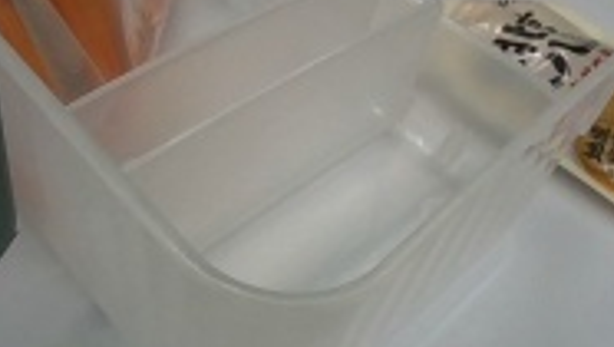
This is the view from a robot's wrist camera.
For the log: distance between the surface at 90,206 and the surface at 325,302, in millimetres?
57 mm
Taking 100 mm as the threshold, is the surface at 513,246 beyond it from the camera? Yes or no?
yes
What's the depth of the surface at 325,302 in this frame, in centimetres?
11.6 cm
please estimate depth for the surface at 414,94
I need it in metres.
0.254 m
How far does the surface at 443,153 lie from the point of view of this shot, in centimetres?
25.9 cm
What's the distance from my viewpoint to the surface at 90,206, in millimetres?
146 mm
